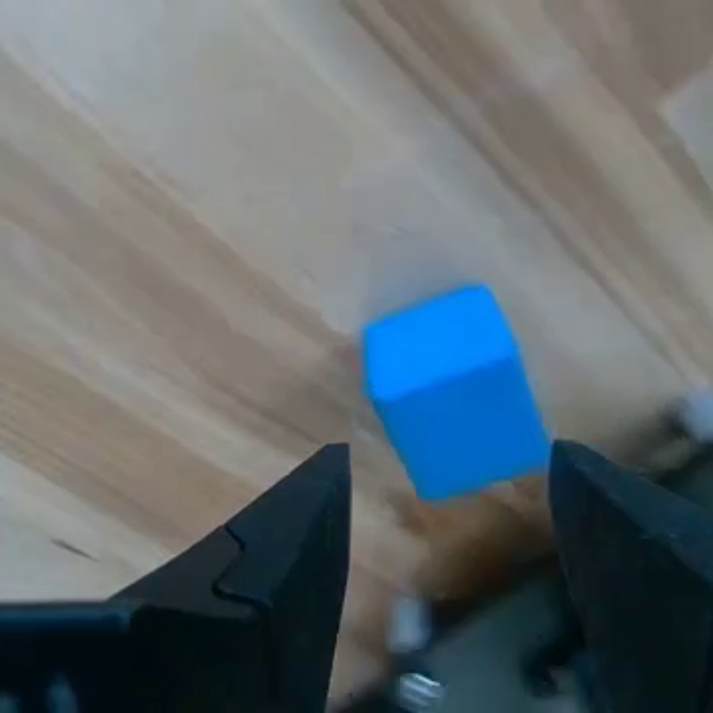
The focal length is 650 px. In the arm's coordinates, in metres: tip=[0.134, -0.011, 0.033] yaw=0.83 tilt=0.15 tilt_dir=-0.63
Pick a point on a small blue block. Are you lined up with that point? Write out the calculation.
Small blue block: at (448, 387)
Where the gripper would land: (446, 401)
Offset right in the picture ≈ 0.000 m
Offset up in the picture ≈ 0.003 m
Picture right, in the arm's axes = (cos(yaw), sin(yaw)) = (cos(0.83), sin(0.83)) = (0.675, 0.738)
Picture up, in the arm's axes = (-sin(yaw), cos(yaw)) = (-0.738, 0.675)
Move = offset right * picture right + offset up * picture up = 0.000 * (0.675, 0.738) + 0.003 * (-0.738, 0.675) = (-0.002, 0.002) m
Goal = tip + move = (0.134, -0.011) + (-0.002, 0.002) = (0.132, -0.009) m
Length of the move = sqrt((-0.002)^2 + 0.002^2) = 0.003 m
Lined up (within 0.02 m)? 0.003 < 0.02, so yes
